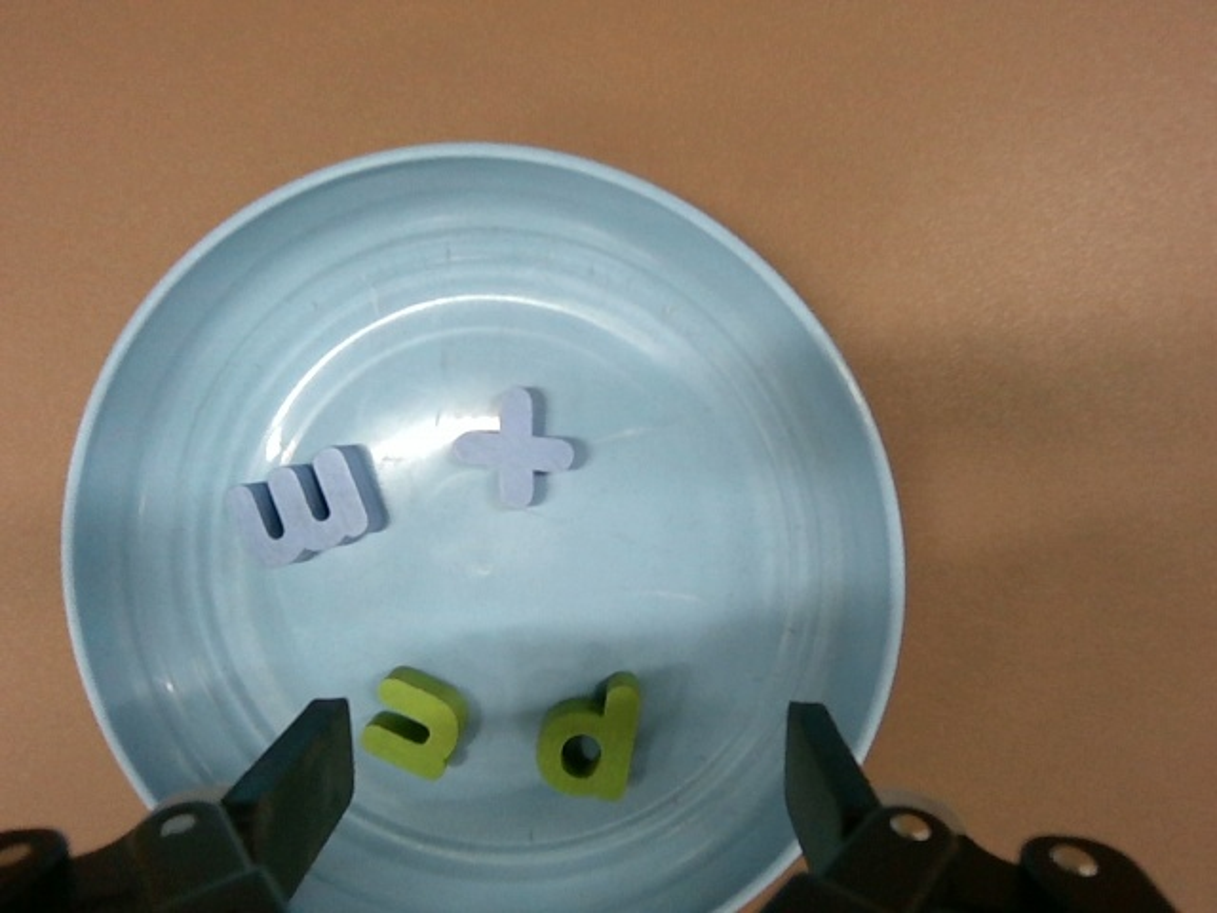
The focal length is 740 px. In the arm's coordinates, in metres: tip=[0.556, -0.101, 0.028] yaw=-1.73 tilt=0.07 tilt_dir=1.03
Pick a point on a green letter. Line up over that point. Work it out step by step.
Green letter: at (584, 746)
Going straight down, the gripper lands at: (580, 701)
Offset right in the image ~ 0.000 m
Offset up in the image ~ -0.014 m
Image right, in the arm's axes = (cos(yaw), sin(yaw)) = (cos(-1.73), sin(-1.73)) = (-0.159, -0.987)
Image up, in the arm's axes = (-sin(yaw), cos(yaw)) = (0.987, -0.159)
Move = offset right * image right + offset up * image up = 0.000 * (-0.159, -0.987) + (-0.014) * (0.987, -0.159) = (-0.014, 0.002) m
New position = tip + move = (0.556, -0.101) + (-0.014, 0.002) = (0.542, -0.099) m
Distance to move = sqrt((-0.014)**2 + 0.002**2) = 0.014 m
Lined up before moving (within 0.02 m)? 0.014 < 0.02, so yes
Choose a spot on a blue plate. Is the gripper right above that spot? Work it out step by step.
Blue plate: at (712, 552)
Going straight down, the gripper lands at: (580, 701)
Offset right in the image ~ 0.035 m
Offset up in the image ~ 0.037 m
Image right, in the arm's axes = (cos(yaw), sin(yaw)) = (cos(-1.73), sin(-1.73)) = (-0.159, -0.987)
Image up, in the arm's axes = (-sin(yaw), cos(yaw)) = (0.987, -0.159)
Move = offset right * image right + offset up * image up = 0.035 * (-0.159, -0.987) + 0.037 * (0.987, -0.159) = (0.031, -0.040) m
New position = tip + move = (0.556, -0.101) + (0.031, -0.040) = (0.587, -0.141) m
Distance to move = sqrt(0.031**2 + (-0.040)**2) = 0.051 m
Lined up (within 0.02 m)? 0.051 >= 0.02, so no
